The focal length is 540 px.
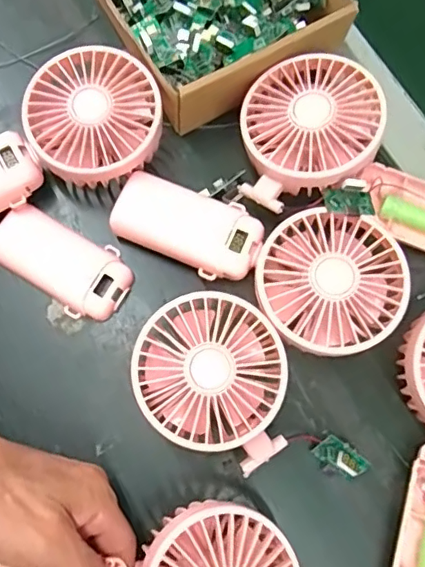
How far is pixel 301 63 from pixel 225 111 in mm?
59

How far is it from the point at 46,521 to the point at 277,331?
15.9 cm

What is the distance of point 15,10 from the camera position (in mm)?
385

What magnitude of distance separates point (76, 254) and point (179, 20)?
178 mm

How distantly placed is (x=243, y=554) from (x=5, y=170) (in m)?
0.266

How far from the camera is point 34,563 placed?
0.788 ft

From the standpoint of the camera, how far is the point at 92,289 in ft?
1.119

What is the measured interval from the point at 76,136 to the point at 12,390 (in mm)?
169

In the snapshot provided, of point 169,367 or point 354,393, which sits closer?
point 169,367

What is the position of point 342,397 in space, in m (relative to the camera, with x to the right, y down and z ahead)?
(0.084, 0.073, 0.357)

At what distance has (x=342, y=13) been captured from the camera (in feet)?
1.128

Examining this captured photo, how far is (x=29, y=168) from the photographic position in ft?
1.105

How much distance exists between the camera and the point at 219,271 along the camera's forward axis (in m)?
0.339

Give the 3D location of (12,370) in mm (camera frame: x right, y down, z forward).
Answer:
(-132, 57, 344)

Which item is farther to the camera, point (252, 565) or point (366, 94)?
point (366, 94)

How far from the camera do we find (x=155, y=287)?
36.2 centimetres

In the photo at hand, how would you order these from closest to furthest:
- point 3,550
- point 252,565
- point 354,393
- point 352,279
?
1. point 3,550
2. point 252,565
3. point 352,279
4. point 354,393

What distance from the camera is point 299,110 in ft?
1.112

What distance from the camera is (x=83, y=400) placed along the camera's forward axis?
1.121ft

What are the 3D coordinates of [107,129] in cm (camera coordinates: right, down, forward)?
(-6.7, -9.8, 33.5)

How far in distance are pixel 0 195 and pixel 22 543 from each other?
0.673 feet

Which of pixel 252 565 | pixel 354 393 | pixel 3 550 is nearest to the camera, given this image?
pixel 3 550

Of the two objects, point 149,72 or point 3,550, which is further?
point 149,72
